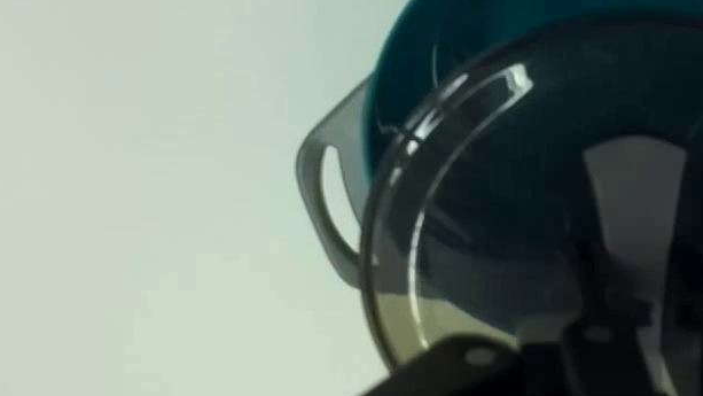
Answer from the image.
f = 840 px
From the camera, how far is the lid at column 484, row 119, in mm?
Approximately 167 mm.
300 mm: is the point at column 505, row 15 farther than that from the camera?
Nope.
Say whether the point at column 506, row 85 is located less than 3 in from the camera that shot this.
Nope.
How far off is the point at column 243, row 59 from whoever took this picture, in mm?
Approximately 295 mm.
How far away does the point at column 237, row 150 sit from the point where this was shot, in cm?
Approximately 31.0 cm.
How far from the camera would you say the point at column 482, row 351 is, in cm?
Approximately 11.9 cm.
